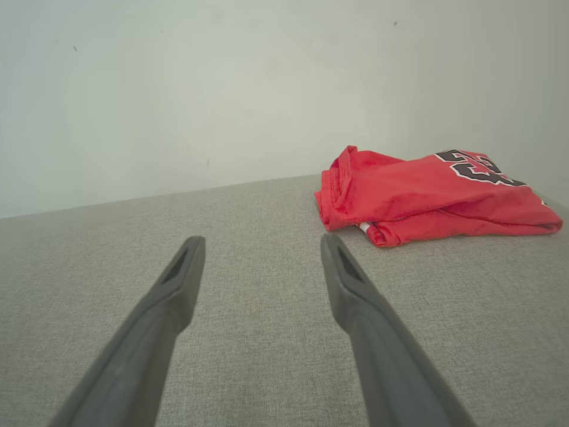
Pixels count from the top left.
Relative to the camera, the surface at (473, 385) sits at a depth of 6 inches.
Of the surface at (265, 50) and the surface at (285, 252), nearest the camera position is the surface at (285, 252).
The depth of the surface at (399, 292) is 9 inches.
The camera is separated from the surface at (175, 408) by 6 inches.
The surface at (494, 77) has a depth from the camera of 23 inches.
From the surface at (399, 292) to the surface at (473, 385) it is 3 inches.
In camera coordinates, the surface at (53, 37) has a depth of 20 inches.
